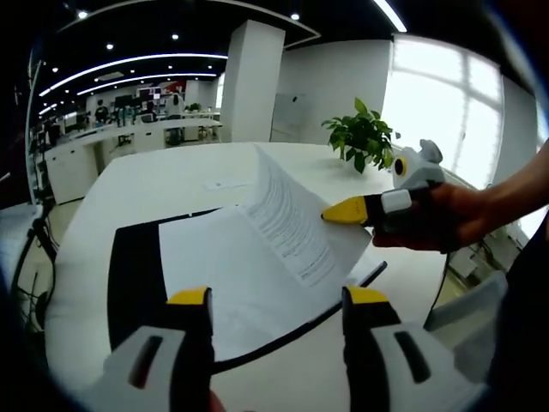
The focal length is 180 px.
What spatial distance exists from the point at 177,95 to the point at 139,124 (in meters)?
1.78

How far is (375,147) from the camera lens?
0.68 m

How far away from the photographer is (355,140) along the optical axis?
2.528 ft

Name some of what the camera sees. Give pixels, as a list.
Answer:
- lifted page (292,225)

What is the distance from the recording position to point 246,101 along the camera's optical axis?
8.098ft

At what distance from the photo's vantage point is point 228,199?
1.495ft

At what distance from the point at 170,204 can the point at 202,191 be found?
102mm

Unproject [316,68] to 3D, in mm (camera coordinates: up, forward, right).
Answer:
(2474, 2499, 704)

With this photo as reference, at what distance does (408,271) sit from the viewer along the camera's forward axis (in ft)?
0.98

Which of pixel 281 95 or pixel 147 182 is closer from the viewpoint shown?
pixel 147 182

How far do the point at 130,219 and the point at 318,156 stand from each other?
3.286ft

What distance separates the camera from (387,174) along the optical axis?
3.331ft

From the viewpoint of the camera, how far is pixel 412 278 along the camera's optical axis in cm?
28.0

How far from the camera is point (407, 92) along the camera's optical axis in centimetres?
153.6

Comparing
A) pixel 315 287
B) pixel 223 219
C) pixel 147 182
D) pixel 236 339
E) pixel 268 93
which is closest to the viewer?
pixel 236 339

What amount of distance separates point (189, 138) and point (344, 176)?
4.66 meters

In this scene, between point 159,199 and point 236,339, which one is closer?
point 236,339

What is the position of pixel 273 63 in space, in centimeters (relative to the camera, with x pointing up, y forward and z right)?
(232.5, 229.0, -6.0)
